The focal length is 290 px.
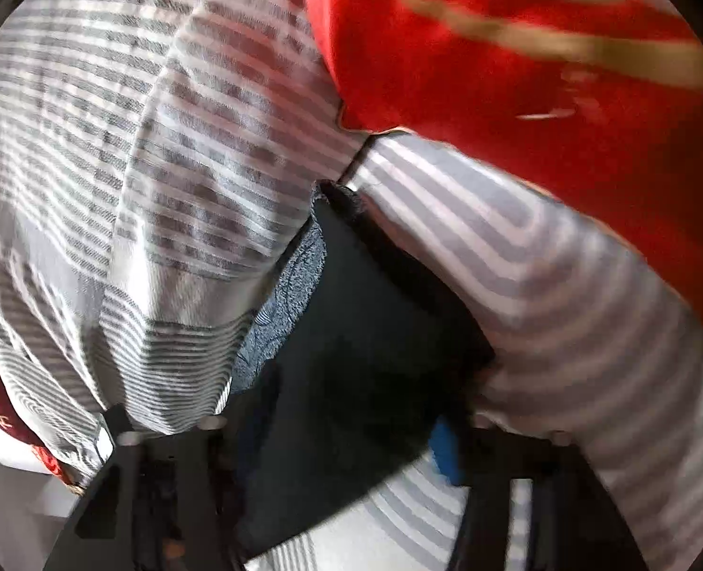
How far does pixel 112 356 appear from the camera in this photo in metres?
0.218

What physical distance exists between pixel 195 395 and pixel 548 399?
0.358 meters

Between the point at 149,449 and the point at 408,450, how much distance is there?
0.311 feet

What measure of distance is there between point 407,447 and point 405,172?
13.0 cm

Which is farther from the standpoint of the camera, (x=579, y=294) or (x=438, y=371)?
(x=438, y=371)

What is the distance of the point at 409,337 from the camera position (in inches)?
4.16

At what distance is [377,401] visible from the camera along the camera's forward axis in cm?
11.7

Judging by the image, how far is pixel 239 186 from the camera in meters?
0.155

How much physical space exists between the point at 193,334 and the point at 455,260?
21.4 centimetres

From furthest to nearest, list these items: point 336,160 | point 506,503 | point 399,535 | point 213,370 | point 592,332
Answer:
point 213,370, point 336,160, point 399,535, point 592,332, point 506,503

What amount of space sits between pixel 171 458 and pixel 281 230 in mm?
152

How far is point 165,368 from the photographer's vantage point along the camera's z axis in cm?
24.0

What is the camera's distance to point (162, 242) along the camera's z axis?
0.160m

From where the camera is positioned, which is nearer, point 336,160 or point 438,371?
point 438,371

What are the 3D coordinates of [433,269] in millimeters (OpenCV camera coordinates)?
(34, -7, 118)

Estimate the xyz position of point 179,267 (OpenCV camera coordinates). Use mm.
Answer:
(-114, -13, 171)

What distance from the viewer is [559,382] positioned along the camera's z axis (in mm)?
71

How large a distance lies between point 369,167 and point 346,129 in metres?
0.029

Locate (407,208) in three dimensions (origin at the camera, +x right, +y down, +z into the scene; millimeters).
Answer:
(27, -37, 136)

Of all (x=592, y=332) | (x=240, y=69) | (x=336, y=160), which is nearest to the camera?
(x=592, y=332)

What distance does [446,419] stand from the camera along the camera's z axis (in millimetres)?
83

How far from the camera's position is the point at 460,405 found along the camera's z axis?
0.086 m

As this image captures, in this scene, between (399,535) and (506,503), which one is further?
(399,535)
